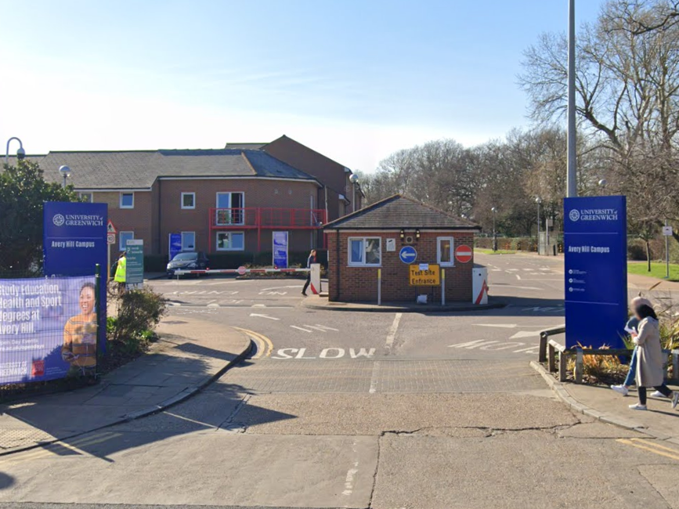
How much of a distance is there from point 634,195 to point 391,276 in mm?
17319

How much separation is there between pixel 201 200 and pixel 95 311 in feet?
115

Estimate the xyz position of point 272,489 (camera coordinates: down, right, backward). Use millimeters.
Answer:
(2129, -612, -6044)

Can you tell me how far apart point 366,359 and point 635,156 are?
24.3 meters

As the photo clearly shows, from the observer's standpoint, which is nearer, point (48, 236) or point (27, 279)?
point (27, 279)

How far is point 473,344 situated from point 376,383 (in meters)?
4.60

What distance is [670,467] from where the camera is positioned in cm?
660

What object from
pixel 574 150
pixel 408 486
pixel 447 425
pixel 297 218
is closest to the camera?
pixel 408 486

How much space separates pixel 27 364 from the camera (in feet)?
30.9

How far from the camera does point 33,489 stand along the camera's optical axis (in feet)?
19.9

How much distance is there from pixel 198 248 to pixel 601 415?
3851 cm

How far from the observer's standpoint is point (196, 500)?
5.76 m

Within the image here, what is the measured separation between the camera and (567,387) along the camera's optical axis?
33.0 ft

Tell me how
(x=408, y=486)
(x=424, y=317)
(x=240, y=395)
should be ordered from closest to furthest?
(x=408, y=486), (x=240, y=395), (x=424, y=317)

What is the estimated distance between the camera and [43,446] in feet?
24.5

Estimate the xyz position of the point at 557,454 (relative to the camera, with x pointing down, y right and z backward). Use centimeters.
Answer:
(209, 227, -702)

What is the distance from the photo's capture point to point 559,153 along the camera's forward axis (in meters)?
57.6

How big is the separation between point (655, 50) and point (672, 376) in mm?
35305

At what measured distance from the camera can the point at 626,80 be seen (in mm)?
44391

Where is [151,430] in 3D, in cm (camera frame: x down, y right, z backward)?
(218, -233, -821)

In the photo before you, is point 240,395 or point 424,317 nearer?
point 240,395

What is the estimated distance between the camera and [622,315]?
10701 millimetres

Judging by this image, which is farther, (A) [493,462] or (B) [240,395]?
(B) [240,395]
